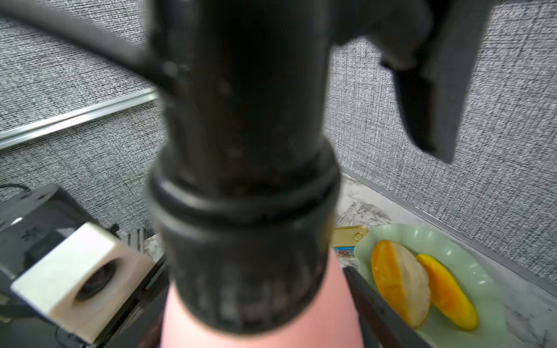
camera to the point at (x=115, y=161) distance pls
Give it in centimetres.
58.3 centimetres
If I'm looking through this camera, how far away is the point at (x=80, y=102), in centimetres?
49.3 centimetres
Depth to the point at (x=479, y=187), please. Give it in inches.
17.0 inches
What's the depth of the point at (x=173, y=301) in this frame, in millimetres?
66 millimetres
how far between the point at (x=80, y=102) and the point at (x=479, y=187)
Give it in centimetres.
97.1 centimetres
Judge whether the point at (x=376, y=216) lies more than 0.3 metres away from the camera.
yes
